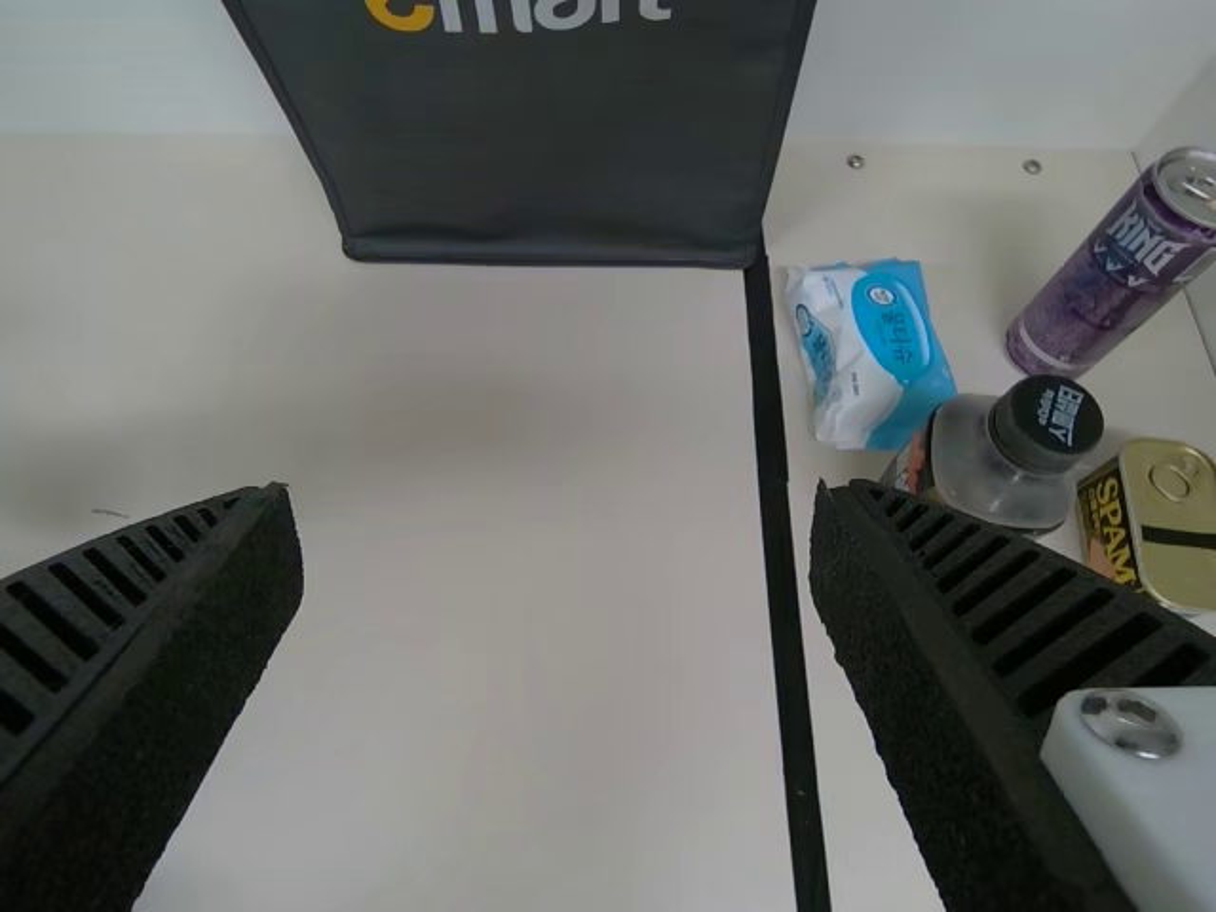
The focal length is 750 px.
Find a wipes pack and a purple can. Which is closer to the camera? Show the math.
Wipes pack: at (876, 365), depth ~ 44.8 cm
Purple can: at (1154, 242), depth ~ 38.7 cm
Depths: 38.7 < 44.8
Closer: purple can
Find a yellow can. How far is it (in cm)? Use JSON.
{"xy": [1146, 508], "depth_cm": 42.0}
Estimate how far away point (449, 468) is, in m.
0.47
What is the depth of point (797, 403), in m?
0.50
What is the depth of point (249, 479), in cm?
46.3
